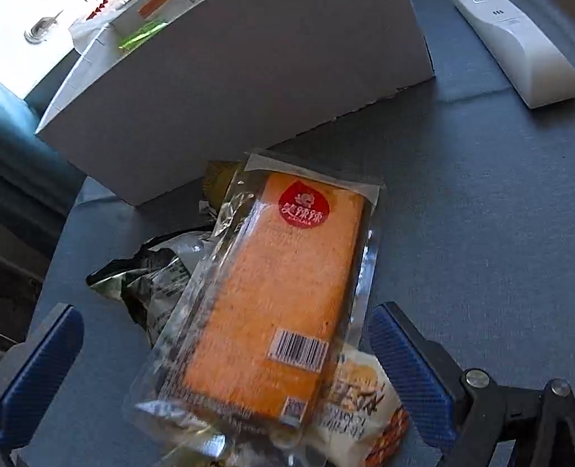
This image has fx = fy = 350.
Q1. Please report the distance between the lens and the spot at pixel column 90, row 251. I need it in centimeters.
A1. 31.0

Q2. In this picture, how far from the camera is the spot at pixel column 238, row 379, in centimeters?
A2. 12.8

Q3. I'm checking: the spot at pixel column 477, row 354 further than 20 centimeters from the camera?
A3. No.

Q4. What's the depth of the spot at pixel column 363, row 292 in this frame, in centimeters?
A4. 16.3

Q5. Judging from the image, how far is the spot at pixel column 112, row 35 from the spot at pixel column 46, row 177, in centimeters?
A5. 41.1

